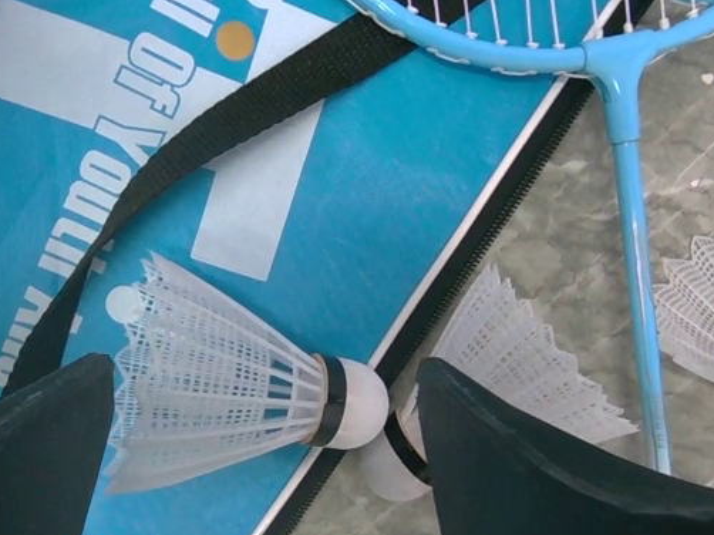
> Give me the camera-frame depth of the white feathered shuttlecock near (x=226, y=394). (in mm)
155
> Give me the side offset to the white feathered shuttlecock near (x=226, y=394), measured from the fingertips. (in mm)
left by 9
